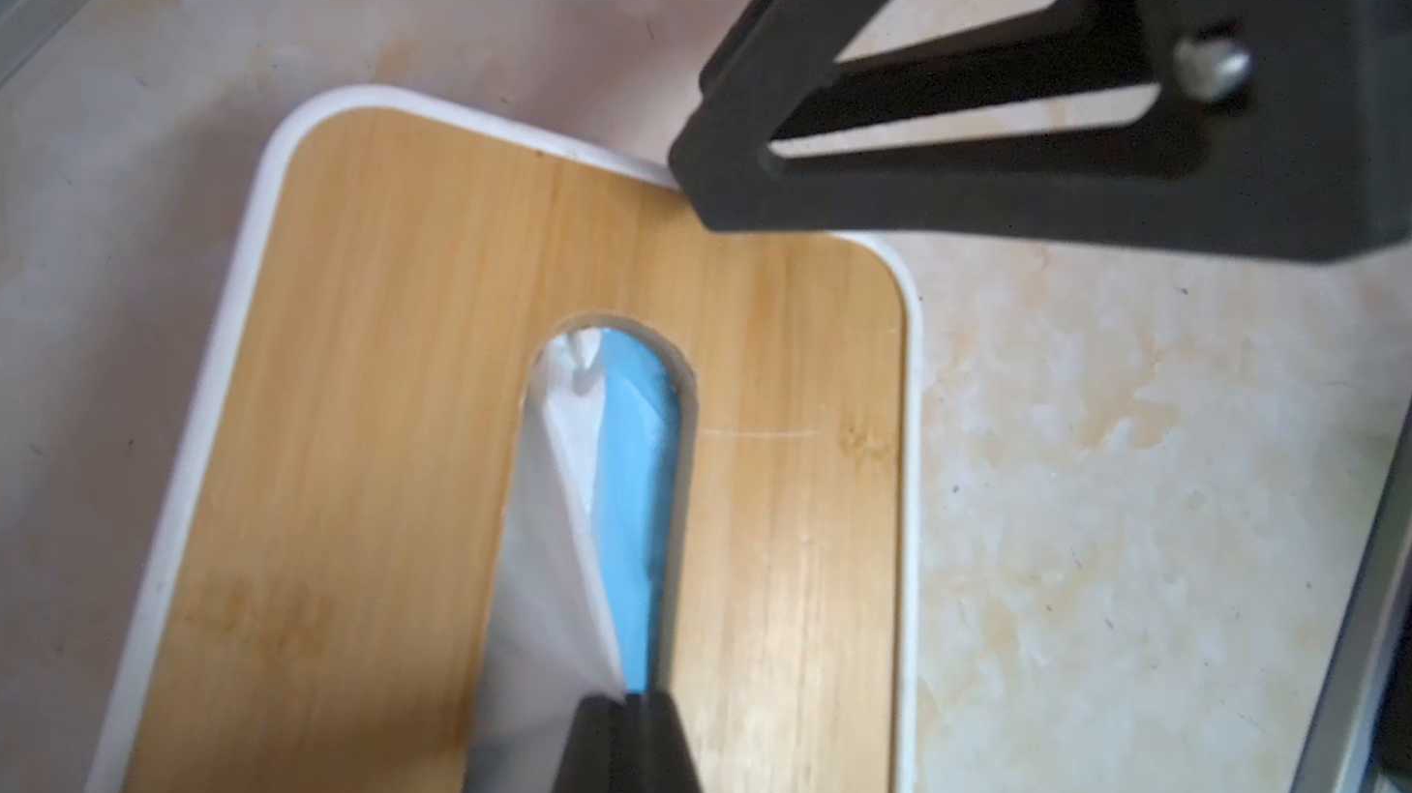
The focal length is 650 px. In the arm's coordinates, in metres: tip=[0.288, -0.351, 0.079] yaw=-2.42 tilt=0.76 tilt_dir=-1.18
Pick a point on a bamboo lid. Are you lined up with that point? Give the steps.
Bamboo lid: at (383, 395)
Where the gripper would land if lowered vertically: (538, 656)
Error right in the image: about -0.036 m
Error up in the image: about 0.045 m
Image right, in the arm's axes = (cos(yaw), sin(yaw)) = (cos(-2.42), sin(-2.42)) = (-0.751, -0.661)
Image up, in the arm's axes = (-sin(yaw), cos(yaw)) = (0.661, -0.751)
Move = error right * image right + error up * image up = -0.036 * (-0.751, -0.661) + 0.045 * (0.661, -0.751) = (0.057, -0.010) m
Goal = tip + move = (0.288, -0.351) + (0.057, -0.010) = (0.345, -0.361) m
Distance to move = sqrt(0.057^2 + (-0.010)^2) = 0.058 m
Lined up (within 0.02 m)? 0.058 >= 0.02, so no
